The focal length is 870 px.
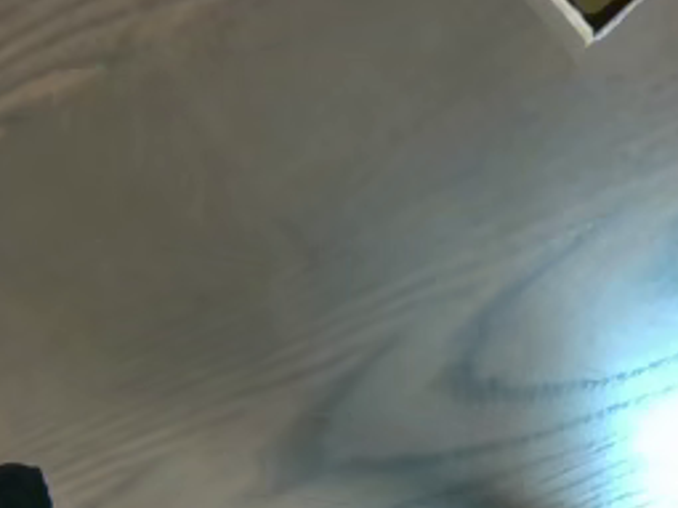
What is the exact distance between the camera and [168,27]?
1.381ft

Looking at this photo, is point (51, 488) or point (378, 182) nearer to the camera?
point (378, 182)

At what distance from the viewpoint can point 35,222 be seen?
1.486ft

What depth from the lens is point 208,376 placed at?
44.8 centimetres

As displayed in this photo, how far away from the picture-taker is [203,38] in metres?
0.418

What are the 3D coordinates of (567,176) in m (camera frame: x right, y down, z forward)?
(0.107, -0.036, 0.393)

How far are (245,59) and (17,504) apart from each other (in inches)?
13.47

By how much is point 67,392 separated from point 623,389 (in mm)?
281

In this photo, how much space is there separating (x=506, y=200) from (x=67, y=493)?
0.275 m

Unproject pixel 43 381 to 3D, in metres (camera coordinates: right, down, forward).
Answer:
(-0.149, 0.065, 0.468)

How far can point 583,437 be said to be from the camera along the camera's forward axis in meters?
0.412

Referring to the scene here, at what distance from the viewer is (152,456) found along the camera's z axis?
0.462 metres

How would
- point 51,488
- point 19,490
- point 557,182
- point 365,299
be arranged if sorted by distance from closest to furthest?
point 19,490 → point 557,182 → point 365,299 → point 51,488

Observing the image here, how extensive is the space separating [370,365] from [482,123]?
0.426ft

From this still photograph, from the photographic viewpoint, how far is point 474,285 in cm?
41.1

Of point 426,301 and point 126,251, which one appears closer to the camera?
point 426,301

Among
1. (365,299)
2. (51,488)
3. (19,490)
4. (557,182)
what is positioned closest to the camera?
(19,490)

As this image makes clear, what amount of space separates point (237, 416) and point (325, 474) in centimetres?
5.3

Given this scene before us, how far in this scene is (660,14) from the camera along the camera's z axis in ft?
1.218

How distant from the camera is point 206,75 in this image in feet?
1.382

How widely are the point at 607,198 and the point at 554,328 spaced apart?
0.220ft

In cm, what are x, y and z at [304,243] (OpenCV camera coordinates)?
(-1.5, -0.6, 42.5)
